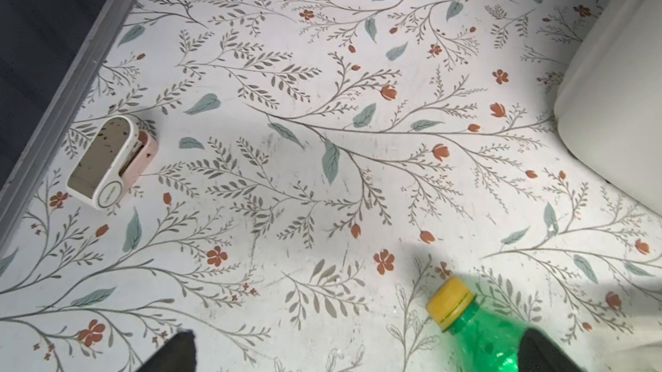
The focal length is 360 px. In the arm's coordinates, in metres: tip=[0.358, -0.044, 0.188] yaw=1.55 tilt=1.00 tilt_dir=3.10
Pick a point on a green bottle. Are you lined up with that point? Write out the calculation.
Green bottle: pixel (486, 357)
Spot straight below the gripper: (345, 367)
Gap right in the picture ≈ 0.081 m
Gap up in the picture ≈ 0.003 m
Picture right, in the arm's axes = (cos(yaw), sin(yaw)) = (cos(1.55), sin(1.55)) = (0.021, 1.000)
Picture up, in the arm's axes = (-sin(yaw), cos(yaw)) = (-1.000, 0.021)
Move = gap right × picture right + gap up × picture up = 0.081 × (0.021, 1.000) + 0.003 × (-1.000, 0.021) = (-0.001, 0.081) m
New position = tip + move = (0.358, -0.044) + (-0.001, 0.081) = (0.357, 0.037) m
Distance to move = √((-0.001)² + 0.081²) = 0.081 m
Lined up (within 0.02 m)? 0.081 ≥ 0.02, so no
